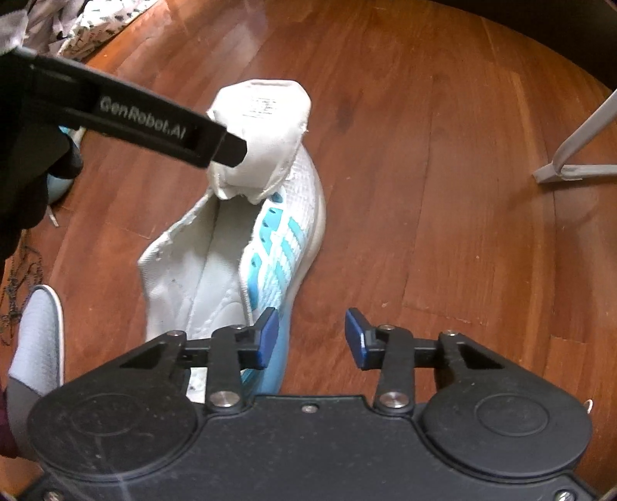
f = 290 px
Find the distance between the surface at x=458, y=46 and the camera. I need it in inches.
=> 13.7 in or so.
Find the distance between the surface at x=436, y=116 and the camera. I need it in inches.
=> 11.8 in or so.
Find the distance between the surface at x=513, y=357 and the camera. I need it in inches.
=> 8.4 in or so.
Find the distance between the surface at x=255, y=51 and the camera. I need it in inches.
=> 14.7 in or so.
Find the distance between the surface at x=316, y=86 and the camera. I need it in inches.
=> 13.0 in or so.
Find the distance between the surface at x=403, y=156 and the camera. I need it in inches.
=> 11.3 in or so.
